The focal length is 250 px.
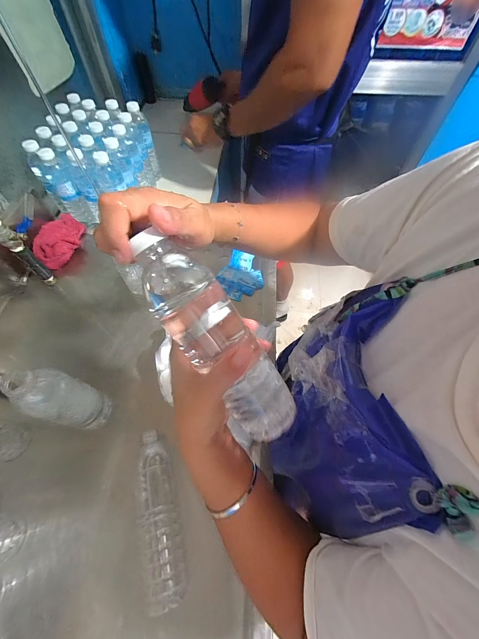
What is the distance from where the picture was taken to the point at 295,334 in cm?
149.9

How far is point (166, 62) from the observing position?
995mm

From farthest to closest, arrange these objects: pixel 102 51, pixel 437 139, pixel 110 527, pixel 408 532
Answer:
pixel 437 139 → pixel 102 51 → pixel 110 527 → pixel 408 532

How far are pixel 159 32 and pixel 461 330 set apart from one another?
139.1cm

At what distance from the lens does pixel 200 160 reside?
0.858m

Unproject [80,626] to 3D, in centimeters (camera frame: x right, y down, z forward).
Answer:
(-21.0, 40.5, 33.7)

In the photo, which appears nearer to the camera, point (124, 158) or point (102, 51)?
point (124, 158)

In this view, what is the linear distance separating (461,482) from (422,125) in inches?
65.61

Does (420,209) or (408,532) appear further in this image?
(420,209)

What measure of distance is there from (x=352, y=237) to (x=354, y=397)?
0.192 metres

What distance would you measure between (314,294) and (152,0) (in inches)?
57.18

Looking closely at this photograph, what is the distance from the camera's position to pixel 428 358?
17.6cm

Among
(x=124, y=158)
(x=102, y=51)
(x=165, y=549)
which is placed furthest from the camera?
(x=102, y=51)

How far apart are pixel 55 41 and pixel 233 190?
0.598 metres

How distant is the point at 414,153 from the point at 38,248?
5.748 ft

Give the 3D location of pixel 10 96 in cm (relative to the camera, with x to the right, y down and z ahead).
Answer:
(-52.7, -51.4, 56.8)

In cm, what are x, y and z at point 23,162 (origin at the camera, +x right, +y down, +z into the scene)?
(-53.4, -38.9, 61.3)

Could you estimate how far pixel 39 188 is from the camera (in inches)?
25.94

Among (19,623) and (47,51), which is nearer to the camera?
(19,623)

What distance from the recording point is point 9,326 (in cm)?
54.1

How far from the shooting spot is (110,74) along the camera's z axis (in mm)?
937

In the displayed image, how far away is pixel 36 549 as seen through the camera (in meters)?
0.367

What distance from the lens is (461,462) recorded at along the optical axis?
0.140 metres
